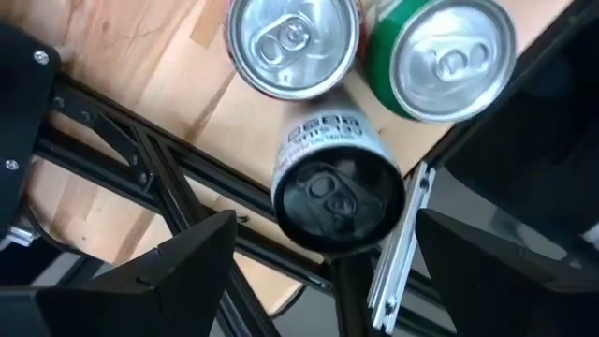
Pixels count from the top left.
If I wanted my jaws lined up with the black frame rail @ (140, 160), how far would I slide sideways, in millimeters? No need to be exact.
=> left 132mm
how do i move the hand so it points straight at the green can @ (449, 61), left/right and up/down
(Unit: millimeters) No need to be exact.
=> right 55mm; up 56mm
Is the green can @ (449, 61) beyond where the jaws end up after a 100mm advance along their pointing direction?
=> nope
